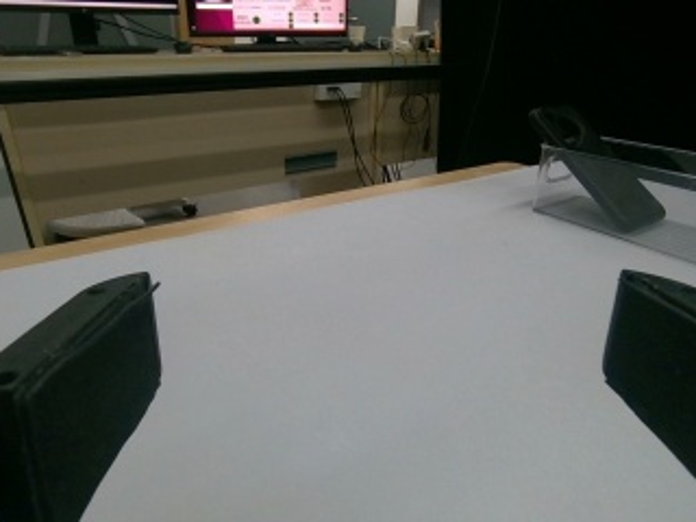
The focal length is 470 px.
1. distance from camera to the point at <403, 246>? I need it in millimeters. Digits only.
436
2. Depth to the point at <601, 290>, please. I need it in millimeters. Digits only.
368
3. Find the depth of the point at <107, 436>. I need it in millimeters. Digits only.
72
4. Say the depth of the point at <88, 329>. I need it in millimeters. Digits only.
70
